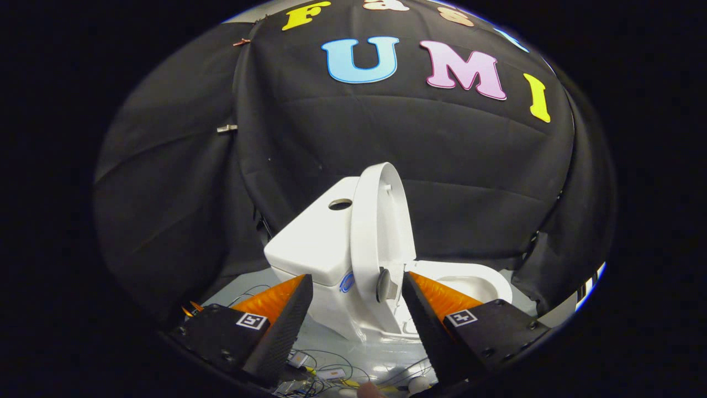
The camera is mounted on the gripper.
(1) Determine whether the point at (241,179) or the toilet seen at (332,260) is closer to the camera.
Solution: The toilet seen at (332,260).
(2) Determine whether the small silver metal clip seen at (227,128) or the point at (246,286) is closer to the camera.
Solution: The small silver metal clip seen at (227,128).
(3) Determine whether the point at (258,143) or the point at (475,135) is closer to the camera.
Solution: The point at (475,135).
